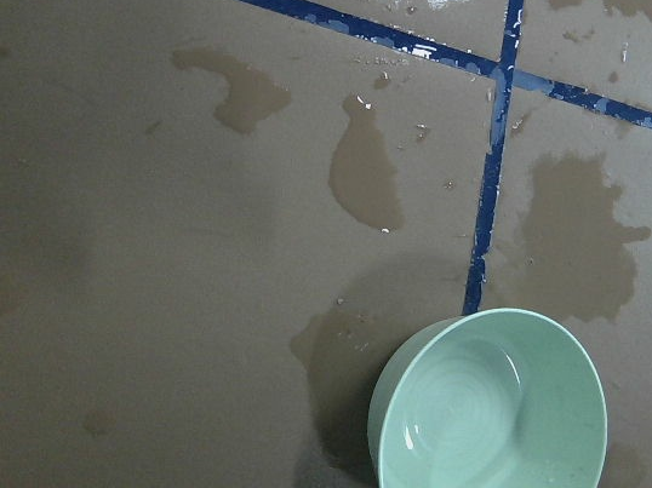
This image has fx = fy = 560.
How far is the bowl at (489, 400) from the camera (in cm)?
27.5
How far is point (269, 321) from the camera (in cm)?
25.8
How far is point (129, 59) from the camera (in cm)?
24.0
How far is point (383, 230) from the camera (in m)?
0.280
